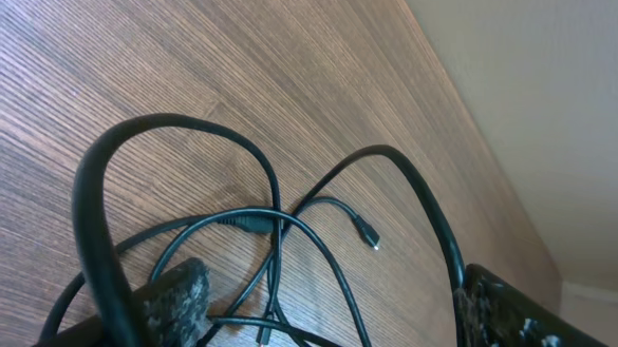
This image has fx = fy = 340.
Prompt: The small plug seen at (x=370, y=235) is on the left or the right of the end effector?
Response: Right

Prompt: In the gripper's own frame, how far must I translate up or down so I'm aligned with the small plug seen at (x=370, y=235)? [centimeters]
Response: Down 16.1 cm

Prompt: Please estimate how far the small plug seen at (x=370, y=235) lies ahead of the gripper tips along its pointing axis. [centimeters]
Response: 21.8 cm

